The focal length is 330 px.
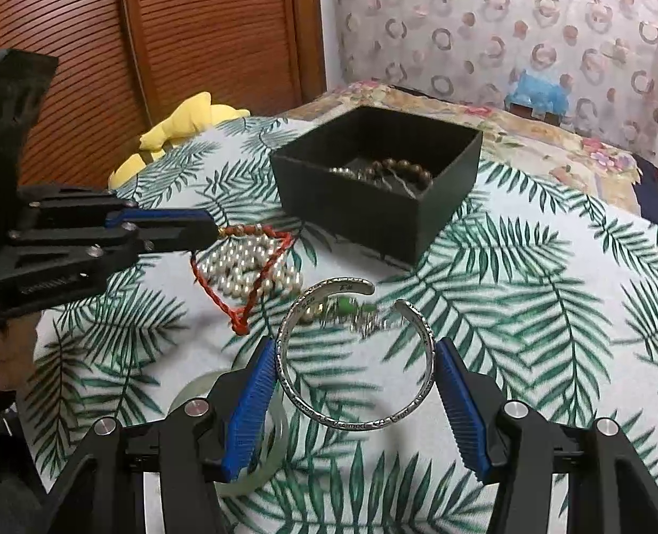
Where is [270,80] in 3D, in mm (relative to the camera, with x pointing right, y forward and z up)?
(-256, 1186, 762)

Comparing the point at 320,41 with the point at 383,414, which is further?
the point at 320,41

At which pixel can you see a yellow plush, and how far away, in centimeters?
[182,128], 67.8 centimeters

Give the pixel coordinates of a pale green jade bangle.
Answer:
[261,472]

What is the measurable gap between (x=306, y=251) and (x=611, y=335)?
0.228 metres

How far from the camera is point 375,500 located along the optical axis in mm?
123

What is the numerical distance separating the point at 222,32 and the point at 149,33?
11.53 inches

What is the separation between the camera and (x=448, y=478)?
12.4cm

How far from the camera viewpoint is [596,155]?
2.902ft

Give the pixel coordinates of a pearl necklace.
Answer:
[246,266]

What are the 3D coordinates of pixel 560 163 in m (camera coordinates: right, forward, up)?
(0.761, 0.854, 0.345)

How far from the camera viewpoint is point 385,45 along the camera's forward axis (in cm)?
181.8

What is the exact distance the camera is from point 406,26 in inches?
64.83

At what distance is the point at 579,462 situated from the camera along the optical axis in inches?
2.13

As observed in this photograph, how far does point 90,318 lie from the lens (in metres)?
0.224

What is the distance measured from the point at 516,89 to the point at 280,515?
2.144 metres

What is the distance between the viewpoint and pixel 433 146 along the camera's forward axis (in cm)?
27.6

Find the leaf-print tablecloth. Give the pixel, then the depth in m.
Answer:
(545, 330), 0.168 m

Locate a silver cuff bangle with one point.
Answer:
[358, 415]

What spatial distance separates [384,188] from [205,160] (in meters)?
0.296

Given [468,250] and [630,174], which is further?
[630,174]

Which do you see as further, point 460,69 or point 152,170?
point 460,69
